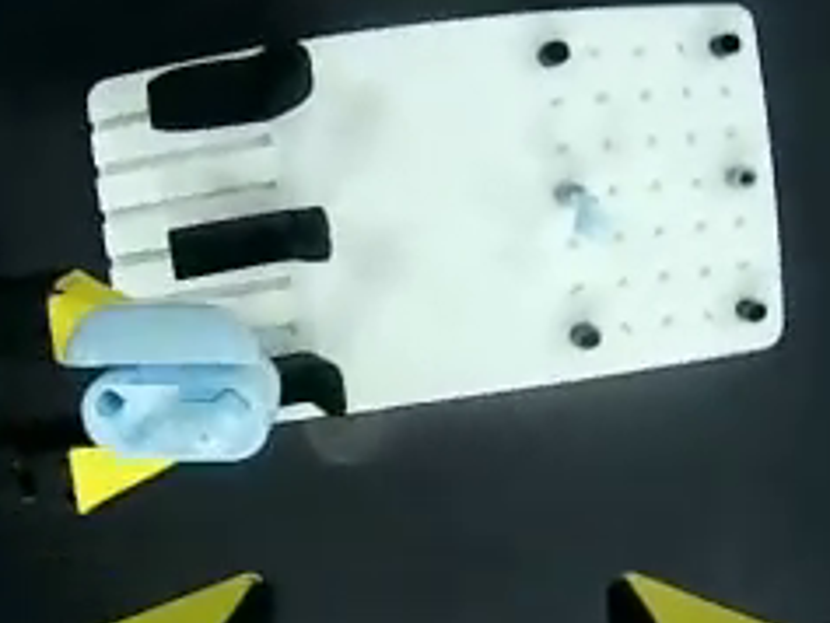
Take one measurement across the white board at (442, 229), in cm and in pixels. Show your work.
True span ≈ 15.8 cm
Opposite edges: (416, 25), (464, 396)
Apparent span = sqrt((464 - 416)^2 + (396 - 25)^2) = 374 px
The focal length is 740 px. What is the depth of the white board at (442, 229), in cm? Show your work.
Distance = focal length * true span / apparent span = 740 * 15.8 / 374 = 31.3 cm
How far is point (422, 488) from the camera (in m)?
0.330
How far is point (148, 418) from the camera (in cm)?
17.1
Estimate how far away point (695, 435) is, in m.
0.341
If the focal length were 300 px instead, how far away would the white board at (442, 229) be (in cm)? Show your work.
Distance = focal length * true span / apparent span = 300 * 15.8 / 374 = 12.7 cm
